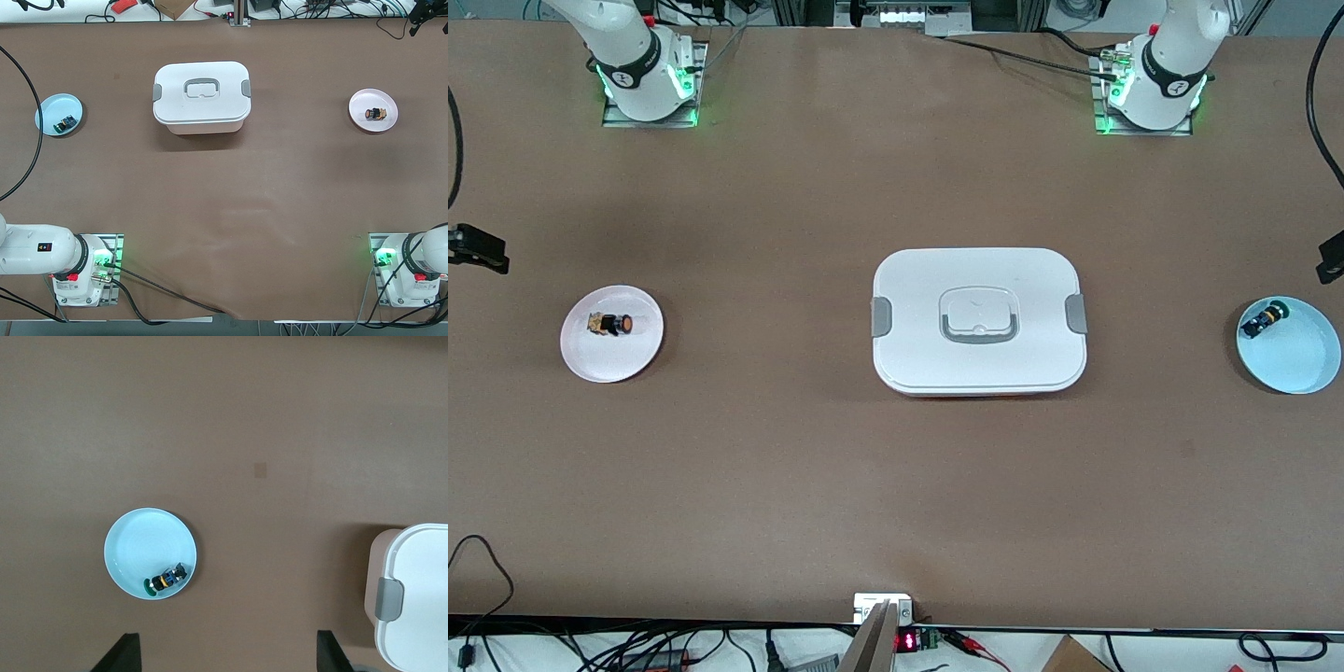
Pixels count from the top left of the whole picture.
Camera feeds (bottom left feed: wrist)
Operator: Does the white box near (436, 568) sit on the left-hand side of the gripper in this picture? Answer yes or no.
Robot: No.
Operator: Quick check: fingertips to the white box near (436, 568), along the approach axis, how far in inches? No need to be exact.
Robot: 11in.
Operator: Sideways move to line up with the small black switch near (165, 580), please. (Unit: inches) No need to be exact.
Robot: Left: 6in.
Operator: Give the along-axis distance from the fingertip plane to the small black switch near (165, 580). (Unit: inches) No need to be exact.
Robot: 16in.
